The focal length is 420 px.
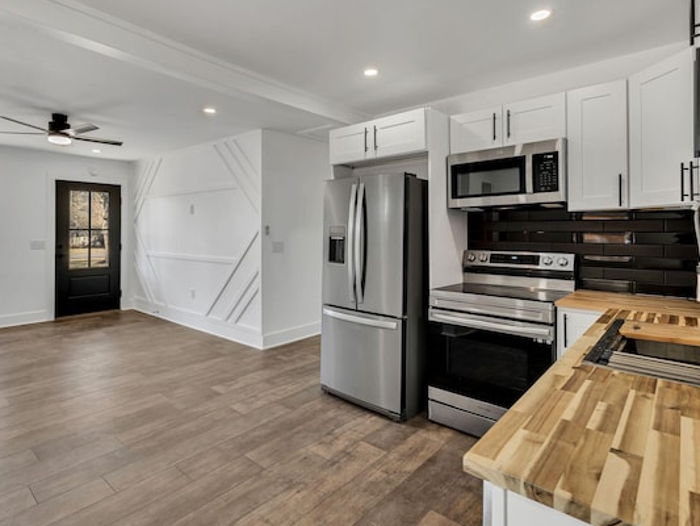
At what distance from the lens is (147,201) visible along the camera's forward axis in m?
6.66

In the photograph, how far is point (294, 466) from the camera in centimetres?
240

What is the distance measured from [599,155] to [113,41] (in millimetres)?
3082

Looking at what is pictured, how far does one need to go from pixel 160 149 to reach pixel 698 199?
590cm

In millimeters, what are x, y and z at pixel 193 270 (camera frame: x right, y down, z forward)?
(-2227, 103, 5809)

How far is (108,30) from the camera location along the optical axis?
2489 mm

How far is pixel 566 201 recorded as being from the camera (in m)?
2.84

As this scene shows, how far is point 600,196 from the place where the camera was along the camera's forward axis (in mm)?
2703

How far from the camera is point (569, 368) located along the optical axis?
1.31m

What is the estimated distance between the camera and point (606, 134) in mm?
2671

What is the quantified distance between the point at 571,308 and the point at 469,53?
1859 mm

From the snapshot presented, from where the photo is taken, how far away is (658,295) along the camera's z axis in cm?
279

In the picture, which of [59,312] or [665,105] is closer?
[665,105]

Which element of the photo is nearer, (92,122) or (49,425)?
(49,425)

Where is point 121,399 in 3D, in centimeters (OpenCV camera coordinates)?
(-186, 110, 327)

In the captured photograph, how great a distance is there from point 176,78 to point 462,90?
2351 millimetres

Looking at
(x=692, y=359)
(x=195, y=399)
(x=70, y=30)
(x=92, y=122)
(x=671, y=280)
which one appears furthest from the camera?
(x=92, y=122)

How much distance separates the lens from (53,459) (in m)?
2.37

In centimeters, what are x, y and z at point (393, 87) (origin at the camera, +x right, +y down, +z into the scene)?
(36, -151, 366)

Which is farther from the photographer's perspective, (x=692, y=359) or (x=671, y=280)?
(x=671, y=280)

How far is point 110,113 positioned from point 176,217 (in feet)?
7.05

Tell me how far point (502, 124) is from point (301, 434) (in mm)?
2548

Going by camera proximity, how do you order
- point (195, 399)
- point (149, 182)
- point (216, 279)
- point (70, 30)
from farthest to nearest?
point (149, 182)
point (216, 279)
point (195, 399)
point (70, 30)
